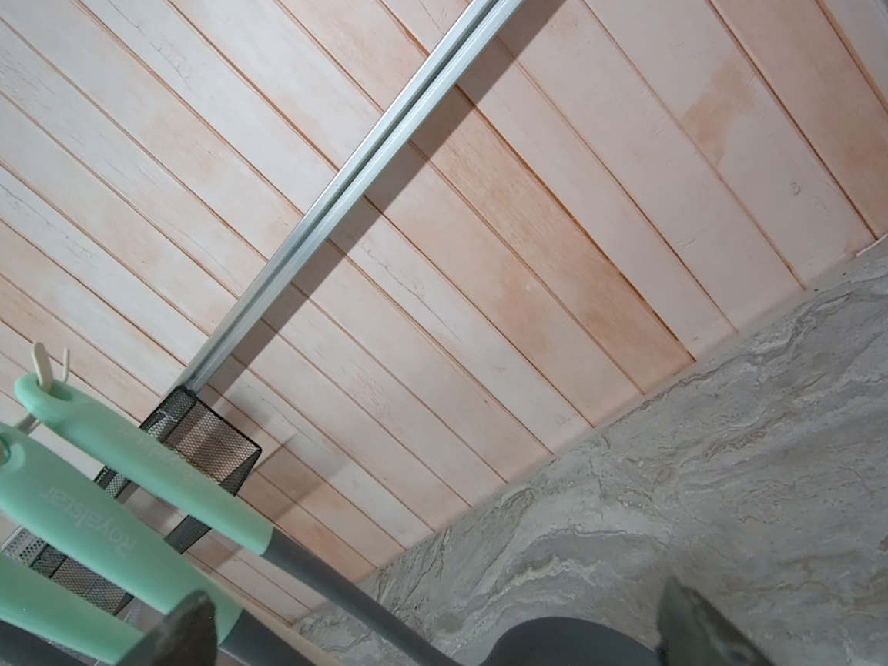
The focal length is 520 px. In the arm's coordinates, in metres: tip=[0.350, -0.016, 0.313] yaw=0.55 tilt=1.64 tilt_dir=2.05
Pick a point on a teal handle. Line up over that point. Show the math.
Teal handle: pixel (86, 423)
Spot straight below the gripper: below the image
Error right in the image ≈ -0.105 m
Error up in the image ≈ 0.093 m
Image right, in the arm's axes = (cos(yaw), sin(yaw)) = (cos(0.55), sin(0.55)) = (0.853, 0.523)
Image up, in the arm's axes = (-sin(yaw), cos(yaw)) = (-0.523, 0.853)
Move = error right × image right + error up × image up = -0.105 × (0.853, 0.523) + 0.093 × (-0.523, 0.853) = (-0.138, 0.024) m
Target = tip + move = (0.350, -0.016) + (-0.138, 0.024) = (0.212, 0.008) m
Length of the move = √((-0.138)² + 0.024²) = 0.140 m
Lined up before the move (within 0.02 m)? 0.140 ≥ 0.02, so no
